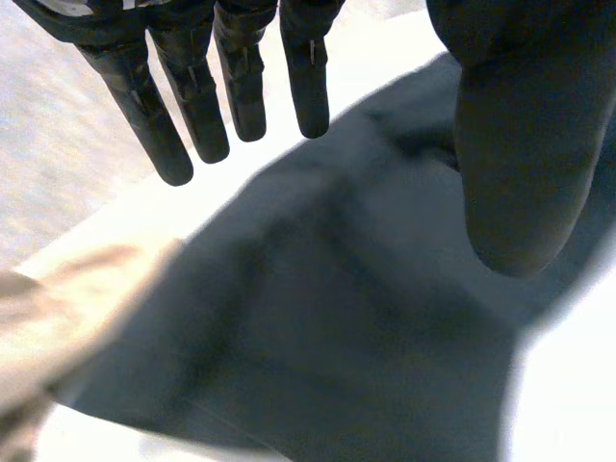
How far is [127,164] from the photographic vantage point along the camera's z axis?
0.686m

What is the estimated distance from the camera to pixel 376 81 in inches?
23.98

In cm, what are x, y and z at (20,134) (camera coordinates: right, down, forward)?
(-44.9, -15.6, 58.3)

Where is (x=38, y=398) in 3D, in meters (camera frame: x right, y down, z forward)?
(-0.218, 0.133, 0.302)

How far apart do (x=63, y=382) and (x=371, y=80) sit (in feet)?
1.892

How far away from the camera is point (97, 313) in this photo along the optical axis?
0.321m

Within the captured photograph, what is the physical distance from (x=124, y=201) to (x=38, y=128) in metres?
0.169

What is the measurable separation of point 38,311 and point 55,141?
0.427 m

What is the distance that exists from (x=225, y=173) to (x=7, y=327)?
340 millimetres

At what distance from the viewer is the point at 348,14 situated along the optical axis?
89.0 centimetres

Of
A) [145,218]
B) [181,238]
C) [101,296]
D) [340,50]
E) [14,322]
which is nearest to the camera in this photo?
[14,322]

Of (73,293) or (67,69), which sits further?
(67,69)

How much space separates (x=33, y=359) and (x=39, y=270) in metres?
0.371

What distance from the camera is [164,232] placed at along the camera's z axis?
444mm

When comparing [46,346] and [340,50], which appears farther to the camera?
[340,50]

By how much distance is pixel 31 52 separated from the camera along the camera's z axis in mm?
566

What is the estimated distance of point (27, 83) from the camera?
572 millimetres

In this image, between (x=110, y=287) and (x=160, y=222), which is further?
(x=160, y=222)

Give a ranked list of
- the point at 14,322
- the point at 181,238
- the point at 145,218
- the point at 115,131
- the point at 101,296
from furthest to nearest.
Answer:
the point at 115,131 → the point at 145,218 → the point at 181,238 → the point at 101,296 → the point at 14,322

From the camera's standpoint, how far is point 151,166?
0.714 meters

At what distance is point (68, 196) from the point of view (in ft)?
2.111

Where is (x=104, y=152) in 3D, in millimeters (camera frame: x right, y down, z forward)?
(-358, -143, 658)

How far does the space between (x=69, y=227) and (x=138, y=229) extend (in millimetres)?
213
